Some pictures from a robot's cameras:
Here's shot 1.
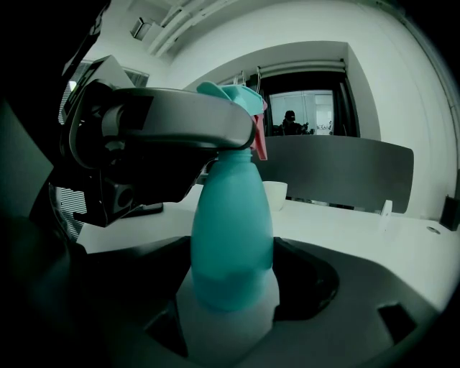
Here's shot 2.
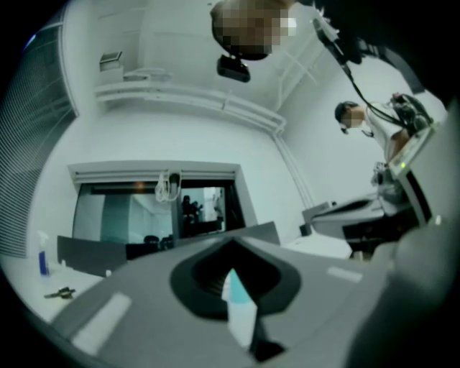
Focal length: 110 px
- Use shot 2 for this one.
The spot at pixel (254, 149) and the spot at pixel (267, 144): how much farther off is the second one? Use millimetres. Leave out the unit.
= 268
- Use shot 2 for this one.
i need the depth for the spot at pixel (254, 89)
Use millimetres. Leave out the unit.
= 1889
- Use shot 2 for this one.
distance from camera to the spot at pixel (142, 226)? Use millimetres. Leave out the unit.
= 976
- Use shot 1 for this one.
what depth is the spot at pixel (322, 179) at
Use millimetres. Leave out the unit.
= 312
